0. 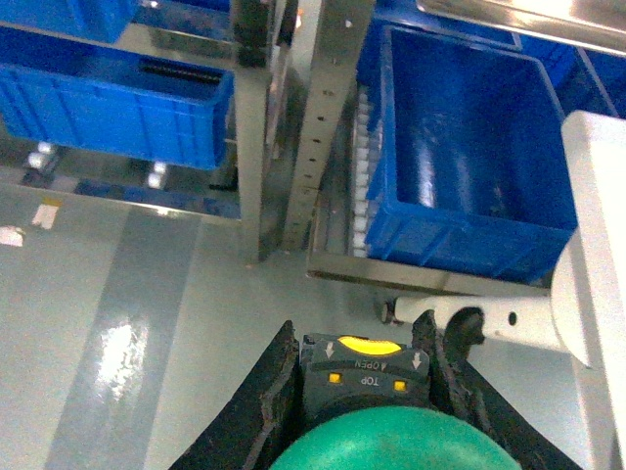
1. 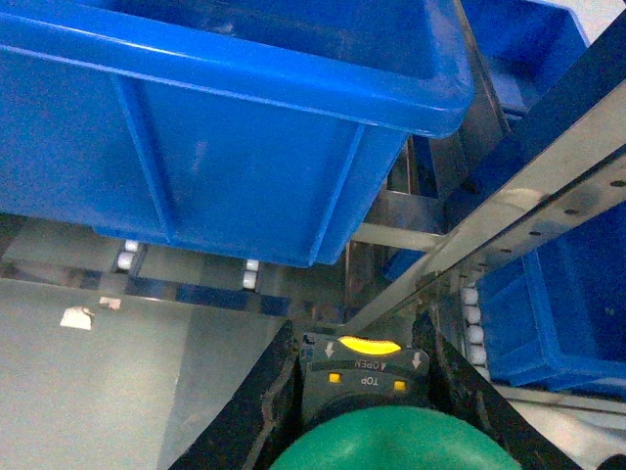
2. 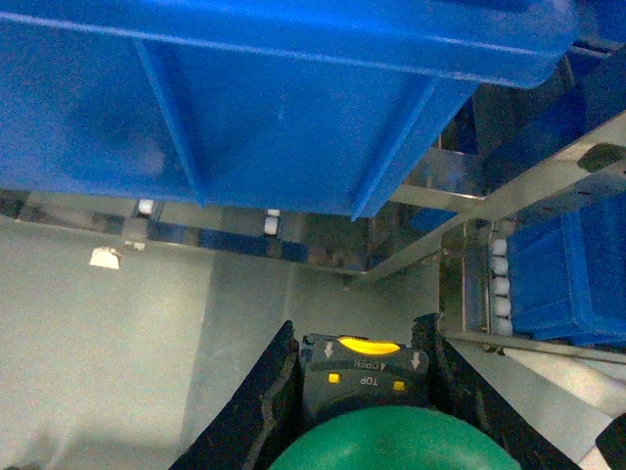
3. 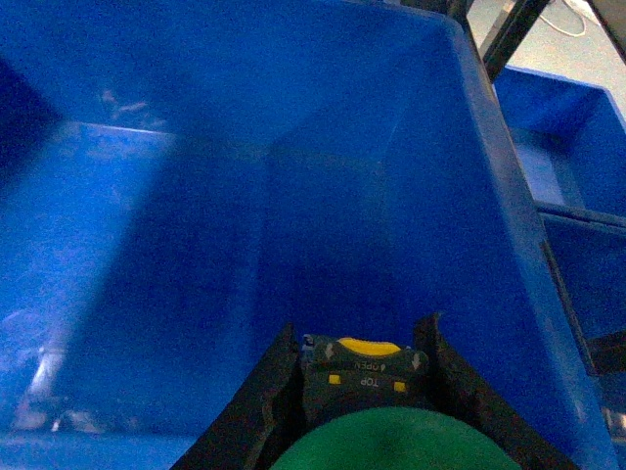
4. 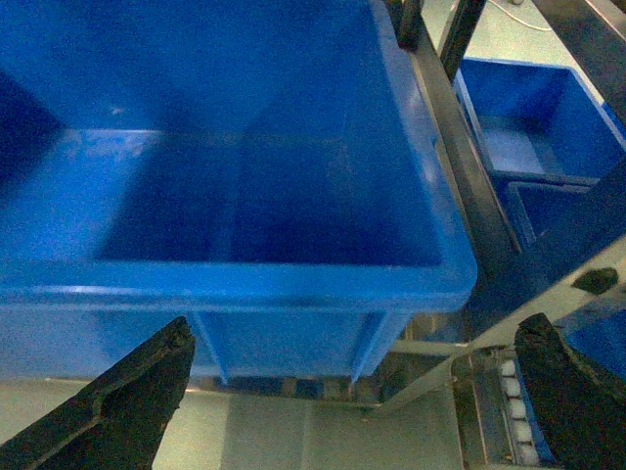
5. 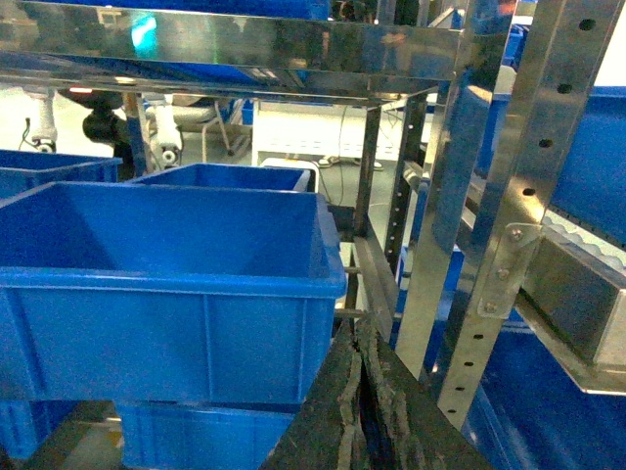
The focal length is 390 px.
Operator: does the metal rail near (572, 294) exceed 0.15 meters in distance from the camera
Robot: Yes
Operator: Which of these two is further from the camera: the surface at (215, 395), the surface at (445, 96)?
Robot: surface at (215, 395)
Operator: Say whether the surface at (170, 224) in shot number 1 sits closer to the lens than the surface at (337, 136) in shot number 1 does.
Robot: No
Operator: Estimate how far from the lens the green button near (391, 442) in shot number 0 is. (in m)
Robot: 0.06
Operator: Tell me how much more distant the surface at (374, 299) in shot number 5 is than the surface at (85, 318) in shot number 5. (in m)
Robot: 0.36
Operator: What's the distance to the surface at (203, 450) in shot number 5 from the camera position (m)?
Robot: 0.77
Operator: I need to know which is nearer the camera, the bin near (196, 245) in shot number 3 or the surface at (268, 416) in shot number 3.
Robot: surface at (268, 416) in shot number 3
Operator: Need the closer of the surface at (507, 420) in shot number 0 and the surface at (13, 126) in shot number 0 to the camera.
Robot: surface at (507, 420) in shot number 0
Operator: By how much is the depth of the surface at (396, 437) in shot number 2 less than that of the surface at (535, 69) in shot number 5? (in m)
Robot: 0.28
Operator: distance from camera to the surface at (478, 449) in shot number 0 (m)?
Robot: 0.06
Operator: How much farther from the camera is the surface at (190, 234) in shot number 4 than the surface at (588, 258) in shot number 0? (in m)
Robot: 0.08
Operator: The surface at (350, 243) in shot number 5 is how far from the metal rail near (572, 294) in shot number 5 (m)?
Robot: 0.80
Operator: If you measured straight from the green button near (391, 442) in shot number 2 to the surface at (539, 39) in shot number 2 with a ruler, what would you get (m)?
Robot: 0.12
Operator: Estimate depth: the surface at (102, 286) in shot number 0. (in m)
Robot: 0.90
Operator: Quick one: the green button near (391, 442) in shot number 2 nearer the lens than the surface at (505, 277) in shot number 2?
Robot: Yes
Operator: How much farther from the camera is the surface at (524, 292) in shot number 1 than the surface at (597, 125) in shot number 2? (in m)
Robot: 0.36
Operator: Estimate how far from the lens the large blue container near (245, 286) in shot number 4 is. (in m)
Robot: 0.17
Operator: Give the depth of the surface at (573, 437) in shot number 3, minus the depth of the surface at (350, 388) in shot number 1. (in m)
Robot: 0.06
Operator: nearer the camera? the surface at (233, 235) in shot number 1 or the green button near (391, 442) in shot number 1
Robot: green button near (391, 442) in shot number 1
